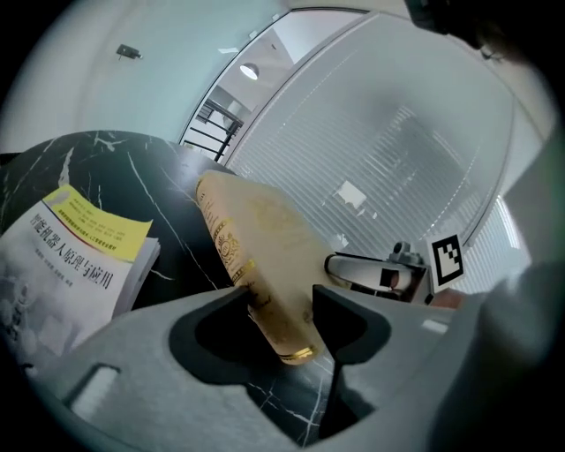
[request] I want to know how far the tan book @ <266, 238> is from the camera. Give it in cm. A rough figure will do. Number only.
[reply] 12
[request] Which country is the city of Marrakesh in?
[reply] Marrakesh is in Morocco.
[request] Depth-wise, point <275, 156> or point <280, 241>: which comes first?
[reply] point <280, 241>
[request] depth from camera for point <322, 219>
Give it in cm. A rough figure will do. Number only.
[reply] 51
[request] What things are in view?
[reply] Two books, black marble table, gripper jaws, square black-and-white marker, glass panel
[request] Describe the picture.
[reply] A wide-angle view shows gripper jaws around a tan, gold-decorated book over a black marble table, with a white and yellow book to the left and a frosted glass panel behind.
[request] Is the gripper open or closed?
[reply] Partly open, around a book
